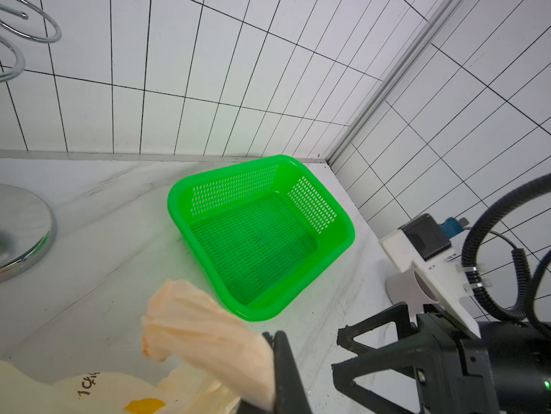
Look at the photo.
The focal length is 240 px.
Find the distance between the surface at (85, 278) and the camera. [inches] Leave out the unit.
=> 13.1
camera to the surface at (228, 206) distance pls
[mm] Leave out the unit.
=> 532
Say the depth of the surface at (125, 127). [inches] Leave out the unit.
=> 18.5
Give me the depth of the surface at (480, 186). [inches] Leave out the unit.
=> 24.2
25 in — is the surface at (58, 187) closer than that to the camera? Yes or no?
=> yes
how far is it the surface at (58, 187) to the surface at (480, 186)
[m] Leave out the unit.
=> 0.915
